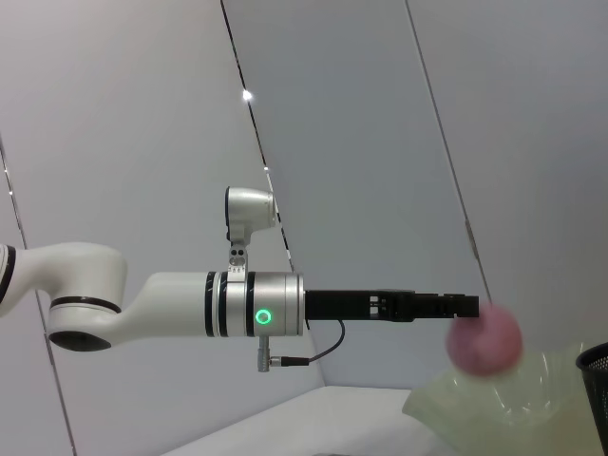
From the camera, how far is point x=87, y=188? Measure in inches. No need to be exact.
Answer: ~33 inches
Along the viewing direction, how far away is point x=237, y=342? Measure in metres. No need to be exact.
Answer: ~0.93 metres
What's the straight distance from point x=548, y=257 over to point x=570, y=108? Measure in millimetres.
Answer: ~153 millimetres
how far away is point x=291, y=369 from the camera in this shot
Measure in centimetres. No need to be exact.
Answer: ~97 centimetres
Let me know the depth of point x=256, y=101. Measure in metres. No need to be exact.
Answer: ~1.00 metres
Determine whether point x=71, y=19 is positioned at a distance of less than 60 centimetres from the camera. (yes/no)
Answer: No
